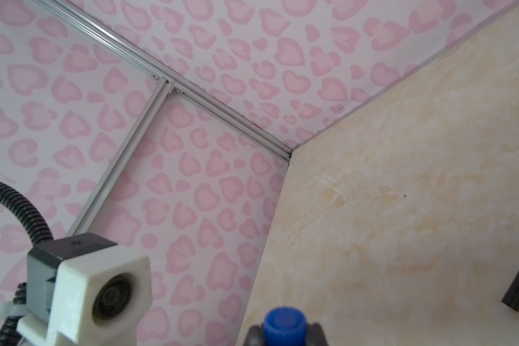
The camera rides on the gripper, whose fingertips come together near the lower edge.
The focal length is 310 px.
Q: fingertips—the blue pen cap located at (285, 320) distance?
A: The gap is 0.012m.
